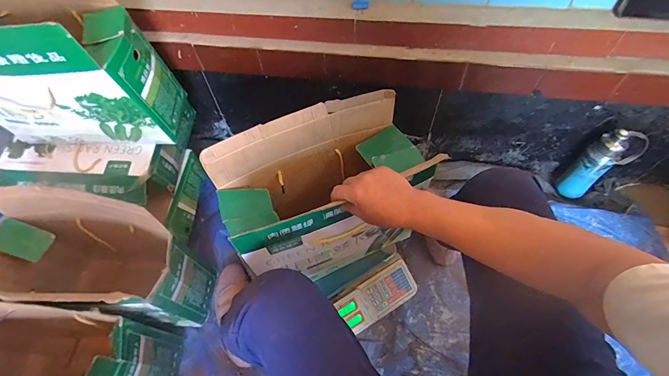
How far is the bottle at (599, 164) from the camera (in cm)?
86.1
